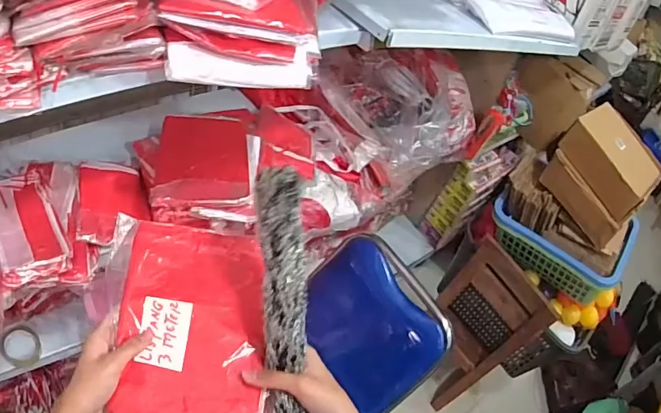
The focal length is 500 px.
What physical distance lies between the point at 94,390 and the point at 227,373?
0.134m

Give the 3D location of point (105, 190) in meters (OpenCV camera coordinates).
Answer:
(-0.396, -0.029, 0.822)

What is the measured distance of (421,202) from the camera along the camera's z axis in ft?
6.685

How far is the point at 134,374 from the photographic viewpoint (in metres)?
0.452

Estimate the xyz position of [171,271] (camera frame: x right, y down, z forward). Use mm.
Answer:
(-173, 73, 527)

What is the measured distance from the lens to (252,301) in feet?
1.759

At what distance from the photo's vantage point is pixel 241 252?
57.8 centimetres

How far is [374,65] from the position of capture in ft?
4.626

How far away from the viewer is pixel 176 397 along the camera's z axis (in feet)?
1.488

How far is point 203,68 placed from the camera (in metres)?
0.581

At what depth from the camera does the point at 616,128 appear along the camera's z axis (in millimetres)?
1200

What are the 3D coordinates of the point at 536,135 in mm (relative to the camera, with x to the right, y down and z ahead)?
(951, -311, 2114)

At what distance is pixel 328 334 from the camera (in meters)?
1.488
